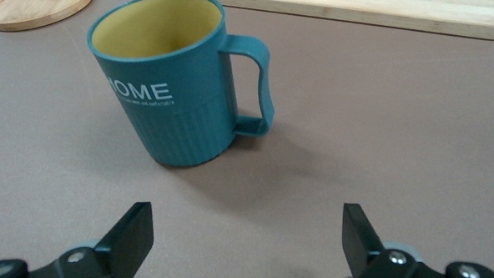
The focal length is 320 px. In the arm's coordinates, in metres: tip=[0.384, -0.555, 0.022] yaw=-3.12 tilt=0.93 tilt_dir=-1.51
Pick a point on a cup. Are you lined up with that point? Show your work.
Cup: at (168, 91)
Spot straight below the gripper: (254, 249)
Gap right in the image ~ -0.043 m
Gap up in the image ~ 0.059 m
Image right, in the arm's axes = (cos(yaw), sin(yaw)) = (cos(-3.12), sin(-3.12)) = (-1.000, -0.022)
Image up, in the arm's axes = (-sin(yaw), cos(yaw)) = (0.022, -1.000)
Move = gap right * image right + gap up * image up = -0.043 * (-1.000, -0.022) + 0.059 * (0.022, -1.000) = (0.044, -0.058) m
New position = tip + move = (0.384, -0.555) + (0.044, -0.058) = (0.428, -0.613) m
Distance to move = sqrt(0.044**2 + (-0.058)**2) = 0.073 m
Lined up (within 0.02 m)? 0.073 >= 0.02, so no
